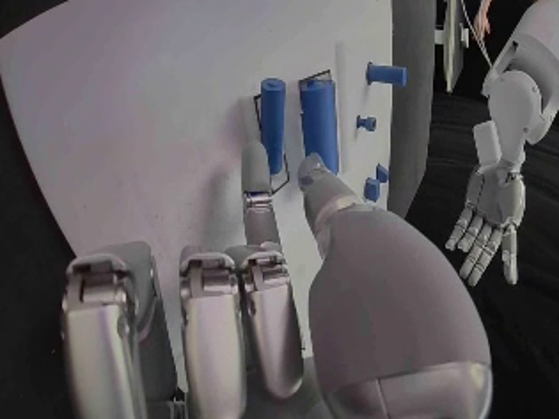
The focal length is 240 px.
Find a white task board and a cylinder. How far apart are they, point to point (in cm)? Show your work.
White task board: pixel (133, 107), depth ≈ 9.0 cm
Cylinder: pixel (320, 93), depth ≈ 15.3 cm
Offset across the image ≈ 9.4 cm
Depth offset = 15.3 − 9.0 = 6.3 cm
Distance = √(offset across the image² + depth offset²) = √(9.4² + 6.3²) = 11.3 cm
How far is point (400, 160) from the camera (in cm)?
45.9
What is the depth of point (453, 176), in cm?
133.0
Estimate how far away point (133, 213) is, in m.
0.101
